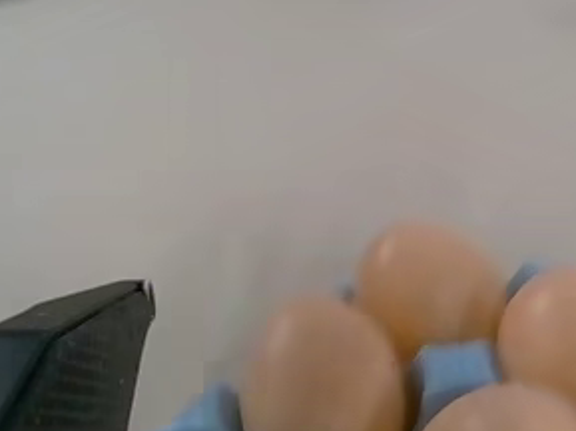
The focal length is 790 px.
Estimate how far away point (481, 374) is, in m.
0.18
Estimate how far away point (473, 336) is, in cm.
19.9
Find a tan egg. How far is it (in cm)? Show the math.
Position in the image: (325, 394)
Endpoints: (242, 393), (403, 375)
Size in pixels = √((403 − 242)² + (393 − 375)²) = 162 px
Physical size ≈ 3.9 cm
Distance = focal length × physical size / size in pixels = 790 × 3.9 / 162 = 19.0 cm
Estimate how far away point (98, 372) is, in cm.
8.4
